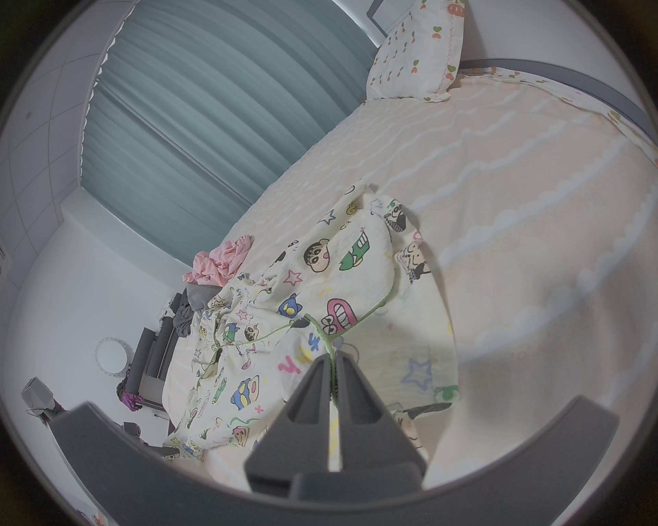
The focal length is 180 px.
From where the picture was taken, the spot at 292,315 is about 21.0 cm away.
From where the picture was taken, the spot at 183,258 is about 211.5 cm away.
From where the picture was taken, the spot at 376,278 is about 15.4 cm away.
From where the picture was taken, the spot at 271,129 is about 115.4 cm away.
